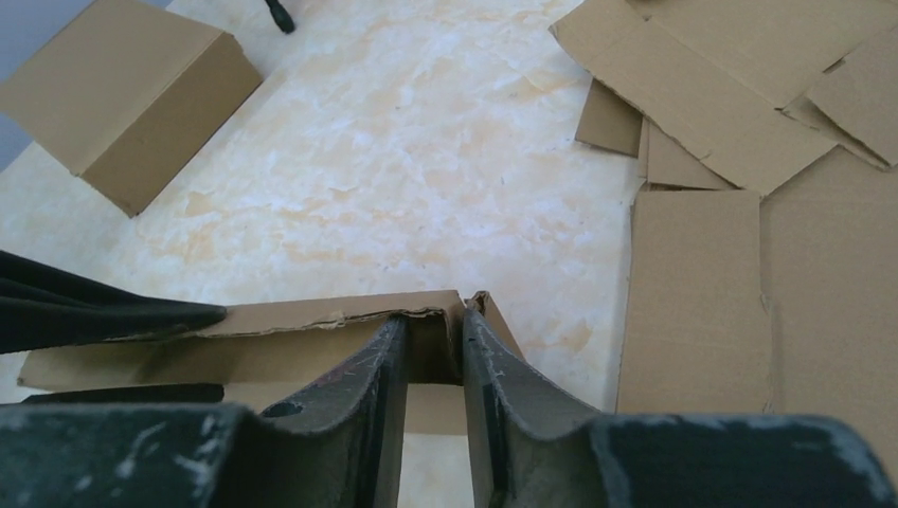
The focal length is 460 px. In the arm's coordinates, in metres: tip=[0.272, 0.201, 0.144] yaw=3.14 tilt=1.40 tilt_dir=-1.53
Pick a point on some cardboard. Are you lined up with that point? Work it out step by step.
Cardboard: at (697, 341)
Where the gripper would land if lowered vertically: (437, 320)
Error right in the picture: about 0.099 m
Error up in the picture: about 0.017 m (as if seen from straight overhead; perspective puts the point's pixel below the landing spot)
Picture right, in the arm's axes = (cos(yaw), sin(yaw)) = (cos(3.14), sin(3.14)) = (-1.000, 0.002)
Picture up, in the arm's axes = (-sin(yaw), cos(yaw)) = (-0.002, -1.000)
Move = error right * picture right + error up * picture up = 0.099 * (-1.000, 0.002) + 0.017 * (-0.002, -1.000) = (-0.099, -0.017) m
Target = tip + move = (0.272, 0.201) + (-0.099, -0.017) = (0.173, 0.184) m
Length of the move = sqrt((-0.099)^2 + (-0.017)^2) = 0.100 m
Lined up (within 0.02 m)? 0.100 >= 0.02, so no
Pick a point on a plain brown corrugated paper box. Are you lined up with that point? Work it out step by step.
Plain brown corrugated paper box: at (126, 92)
Where the gripper would land if lowered vertically: (437, 320)
Error right in the picture: about -0.323 m
Error up in the picture: about 0.288 m
Picture right, in the arm's axes = (cos(yaw), sin(yaw)) = (cos(3.14), sin(3.14)) = (-1.000, 0.002)
Picture up, in the arm's axes = (-sin(yaw), cos(yaw)) = (-0.002, -1.000)
Move = error right * picture right + error up * picture up = -0.323 * (-1.000, 0.002) + 0.288 * (-0.002, -1.000) = (0.322, -0.289) m
Target = tip + move = (0.272, 0.201) + (0.322, -0.289) = (0.594, -0.088) m
Length of the move = sqrt(0.322^2 + (-0.289)^2) = 0.433 m
Lined up (within 0.02 m)? 0.433 >= 0.02, so no
